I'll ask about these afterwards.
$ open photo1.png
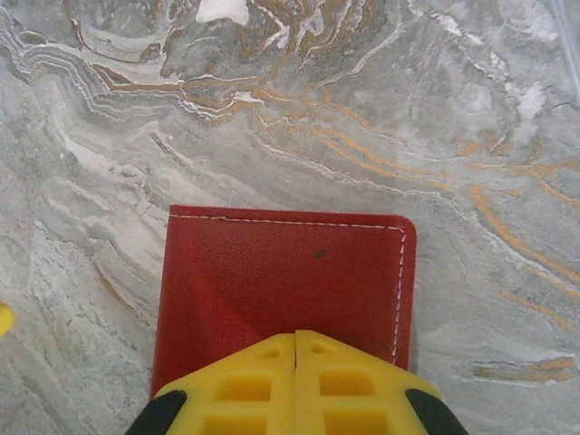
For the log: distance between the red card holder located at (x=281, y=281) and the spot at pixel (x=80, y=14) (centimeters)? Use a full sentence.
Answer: A string stretched from the red card holder located at (x=281, y=281) to the spot at pixel (x=80, y=14) would measure 14.3 cm.
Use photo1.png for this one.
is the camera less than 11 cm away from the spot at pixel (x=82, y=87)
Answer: nope
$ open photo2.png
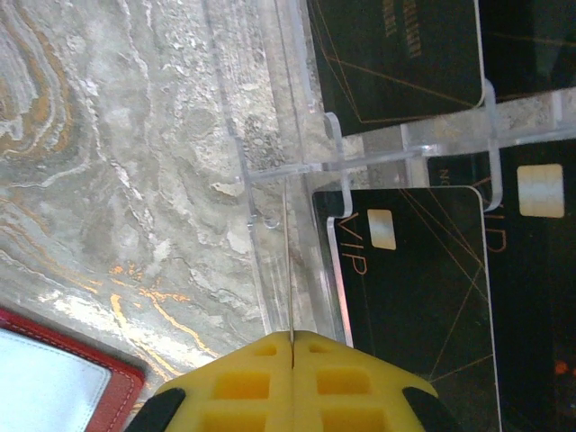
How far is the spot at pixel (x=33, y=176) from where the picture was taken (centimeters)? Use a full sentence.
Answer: Looking through the camera, the spot at pixel (x=33, y=176) is about 13.0 cm away.
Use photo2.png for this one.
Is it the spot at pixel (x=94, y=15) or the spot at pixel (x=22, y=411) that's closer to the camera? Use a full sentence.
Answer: Out of the spot at pixel (x=94, y=15) and the spot at pixel (x=22, y=411), closest to the camera is the spot at pixel (x=94, y=15).
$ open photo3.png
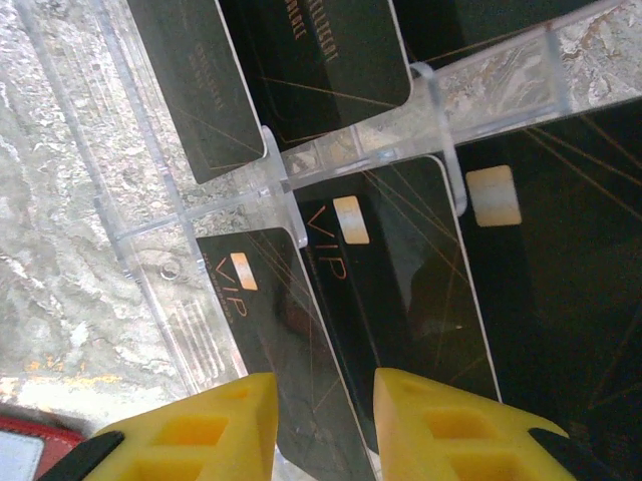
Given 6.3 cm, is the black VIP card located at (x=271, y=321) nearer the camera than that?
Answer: nope
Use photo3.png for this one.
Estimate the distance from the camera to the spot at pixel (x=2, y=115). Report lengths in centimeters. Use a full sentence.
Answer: The depth at the spot at pixel (x=2, y=115) is 13.1 cm.
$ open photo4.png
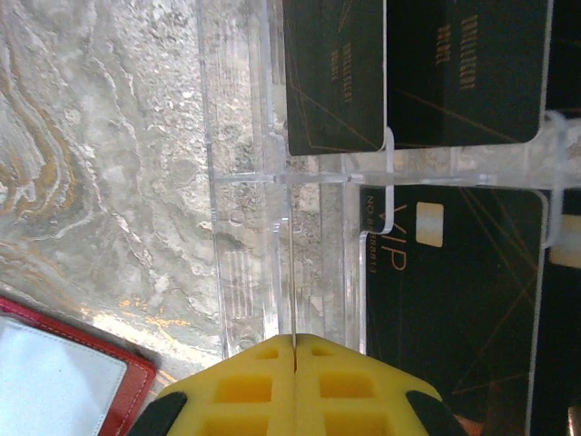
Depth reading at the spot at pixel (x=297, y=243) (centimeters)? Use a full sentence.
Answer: The distance from the camera to the spot at pixel (x=297, y=243) is 16.2 cm.
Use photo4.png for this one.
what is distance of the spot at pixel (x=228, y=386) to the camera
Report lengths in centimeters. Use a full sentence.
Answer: The distance from the camera to the spot at pixel (x=228, y=386) is 7.1 cm.
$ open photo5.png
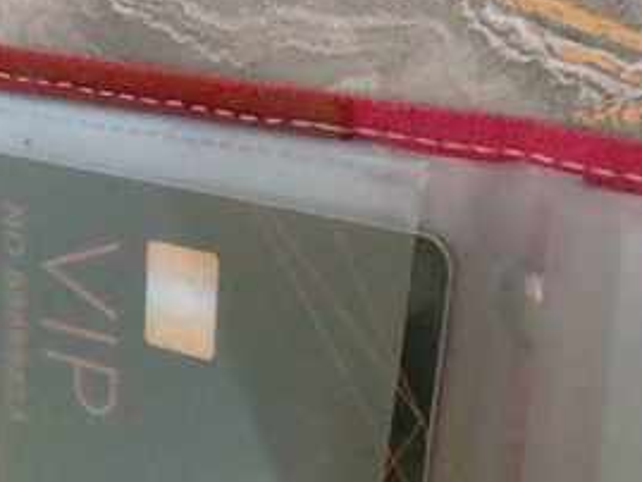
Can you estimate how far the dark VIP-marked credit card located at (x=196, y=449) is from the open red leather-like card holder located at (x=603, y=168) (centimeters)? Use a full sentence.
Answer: A string stretched from the open red leather-like card holder located at (x=603, y=168) to the dark VIP-marked credit card located at (x=196, y=449) would measure 5.1 cm.
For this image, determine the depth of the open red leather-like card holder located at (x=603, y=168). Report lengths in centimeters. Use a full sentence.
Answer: The open red leather-like card holder located at (x=603, y=168) lies at roughly 7.9 cm from the camera.
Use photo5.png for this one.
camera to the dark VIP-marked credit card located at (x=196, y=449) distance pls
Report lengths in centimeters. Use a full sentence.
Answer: The dark VIP-marked credit card located at (x=196, y=449) sits 9.9 cm from the camera.
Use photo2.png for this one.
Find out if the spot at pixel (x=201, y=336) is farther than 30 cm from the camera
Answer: nope
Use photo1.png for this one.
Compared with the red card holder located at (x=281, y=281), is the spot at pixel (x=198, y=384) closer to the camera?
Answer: yep
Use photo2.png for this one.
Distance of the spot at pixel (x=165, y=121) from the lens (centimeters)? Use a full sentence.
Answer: From the lens, the spot at pixel (x=165, y=121) is about 13.1 cm away.
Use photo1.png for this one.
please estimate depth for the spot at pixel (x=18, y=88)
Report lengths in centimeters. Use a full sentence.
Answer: The distance between the camera and the spot at pixel (x=18, y=88) comes out to 15.6 cm.
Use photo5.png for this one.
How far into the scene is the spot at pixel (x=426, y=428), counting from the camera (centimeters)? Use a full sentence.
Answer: The spot at pixel (x=426, y=428) is at a depth of 8.8 cm.
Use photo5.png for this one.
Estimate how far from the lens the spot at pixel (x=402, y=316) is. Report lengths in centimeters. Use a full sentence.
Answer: Relative to the camera, the spot at pixel (x=402, y=316) sits at a depth of 8.7 cm.
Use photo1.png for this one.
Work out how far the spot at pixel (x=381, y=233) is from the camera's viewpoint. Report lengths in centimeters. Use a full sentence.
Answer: From the look of it, the spot at pixel (x=381, y=233) is 9.4 cm from the camera.
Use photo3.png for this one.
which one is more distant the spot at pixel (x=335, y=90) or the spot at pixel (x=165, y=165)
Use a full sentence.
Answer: Of the spot at pixel (x=335, y=90) and the spot at pixel (x=165, y=165), the one with the larger depth is the spot at pixel (x=165, y=165).
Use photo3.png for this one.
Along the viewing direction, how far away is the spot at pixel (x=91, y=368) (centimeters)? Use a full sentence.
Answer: The spot at pixel (x=91, y=368) is at a depth of 14.8 cm.
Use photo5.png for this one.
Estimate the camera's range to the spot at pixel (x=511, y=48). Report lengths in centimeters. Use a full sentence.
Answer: The spot at pixel (x=511, y=48) is at a depth of 8.4 cm.
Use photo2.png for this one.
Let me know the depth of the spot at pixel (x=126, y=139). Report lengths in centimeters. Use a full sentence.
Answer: The camera sees the spot at pixel (x=126, y=139) at a depth of 13.1 cm.
